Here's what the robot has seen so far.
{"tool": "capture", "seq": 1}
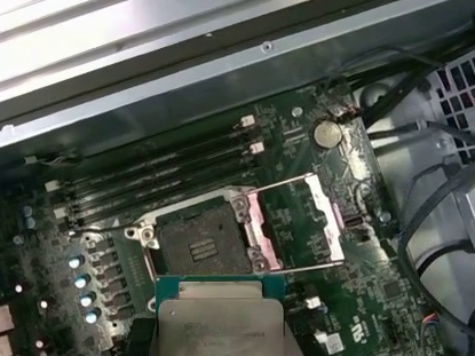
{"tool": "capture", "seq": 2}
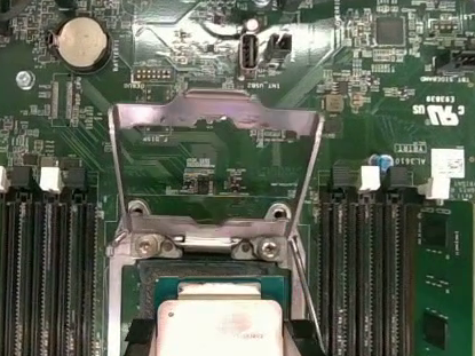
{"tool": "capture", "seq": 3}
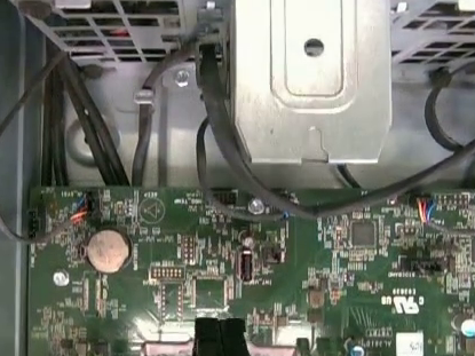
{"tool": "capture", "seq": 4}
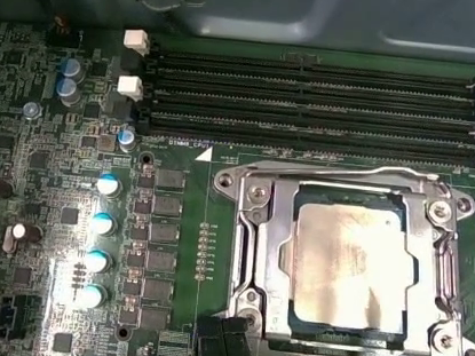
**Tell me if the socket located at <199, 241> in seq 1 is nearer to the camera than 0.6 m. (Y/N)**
Y.

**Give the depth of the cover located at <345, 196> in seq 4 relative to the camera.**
0.183 m.

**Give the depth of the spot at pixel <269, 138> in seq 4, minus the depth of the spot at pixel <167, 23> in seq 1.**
-0.181 m.

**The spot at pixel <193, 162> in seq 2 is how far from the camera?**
0.178 m.

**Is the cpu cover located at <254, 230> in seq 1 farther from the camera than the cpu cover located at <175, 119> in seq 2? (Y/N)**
Y.

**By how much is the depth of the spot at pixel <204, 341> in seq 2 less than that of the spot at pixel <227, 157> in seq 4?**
0.027 m.

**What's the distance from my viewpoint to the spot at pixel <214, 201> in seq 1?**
0.335 m.

